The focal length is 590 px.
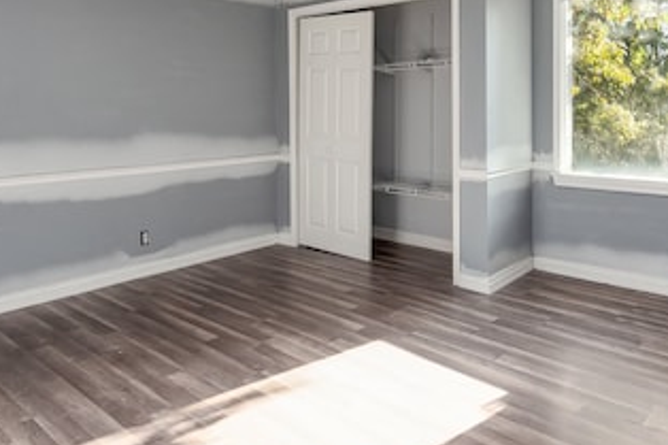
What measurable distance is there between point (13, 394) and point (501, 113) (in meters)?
3.51

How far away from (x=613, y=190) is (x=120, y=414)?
363 centimetres

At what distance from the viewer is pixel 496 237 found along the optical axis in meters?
4.47

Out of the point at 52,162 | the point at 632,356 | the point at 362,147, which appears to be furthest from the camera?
the point at 362,147

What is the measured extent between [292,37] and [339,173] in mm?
1381

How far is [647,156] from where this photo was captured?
4294 millimetres

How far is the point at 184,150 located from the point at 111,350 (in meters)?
1.98

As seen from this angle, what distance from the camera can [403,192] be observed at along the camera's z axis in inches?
228

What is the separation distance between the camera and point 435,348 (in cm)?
353

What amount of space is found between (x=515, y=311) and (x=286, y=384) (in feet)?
5.68

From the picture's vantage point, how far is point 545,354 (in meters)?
3.40

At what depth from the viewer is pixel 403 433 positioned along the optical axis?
2681 mm

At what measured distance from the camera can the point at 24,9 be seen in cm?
395

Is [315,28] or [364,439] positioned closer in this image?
[364,439]

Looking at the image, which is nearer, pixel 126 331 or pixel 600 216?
pixel 126 331

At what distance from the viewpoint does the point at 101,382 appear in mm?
3193

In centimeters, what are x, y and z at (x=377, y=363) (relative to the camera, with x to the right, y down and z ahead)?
(25, 74, 336)

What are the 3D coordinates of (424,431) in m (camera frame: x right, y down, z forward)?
(0.40, 0.88, 2.69)

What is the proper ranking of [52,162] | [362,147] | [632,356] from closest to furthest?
[632,356] < [52,162] < [362,147]

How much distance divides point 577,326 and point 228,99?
3425 millimetres

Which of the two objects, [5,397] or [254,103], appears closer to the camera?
[5,397]

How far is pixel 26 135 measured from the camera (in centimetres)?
410

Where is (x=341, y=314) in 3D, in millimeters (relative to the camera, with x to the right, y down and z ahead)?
(63, 588, 4098)
